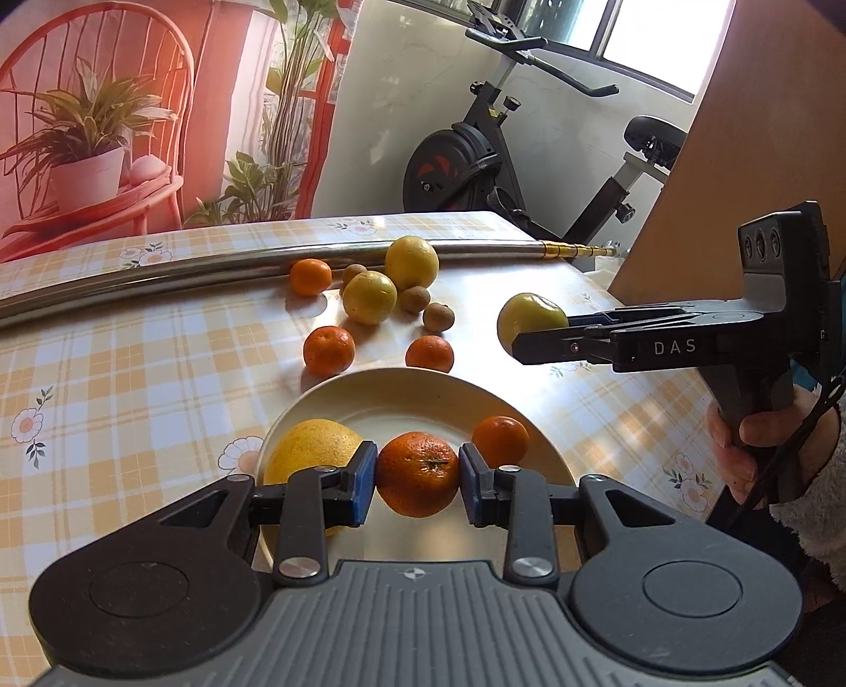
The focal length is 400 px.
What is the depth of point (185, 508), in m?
0.076
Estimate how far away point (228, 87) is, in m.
0.563
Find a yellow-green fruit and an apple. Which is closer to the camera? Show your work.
Yellow-green fruit: at (369, 296), depth ≈ 32.1 cm
Apple: at (529, 316), depth ≈ 22.2 cm
Comparison: 22.2 < 32.1
Closer to the camera: apple
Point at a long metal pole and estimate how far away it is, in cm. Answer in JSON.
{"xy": [158, 275], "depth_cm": 28.7}
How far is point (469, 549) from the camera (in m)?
0.209
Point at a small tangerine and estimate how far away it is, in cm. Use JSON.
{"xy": [500, 433], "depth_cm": 24.2}
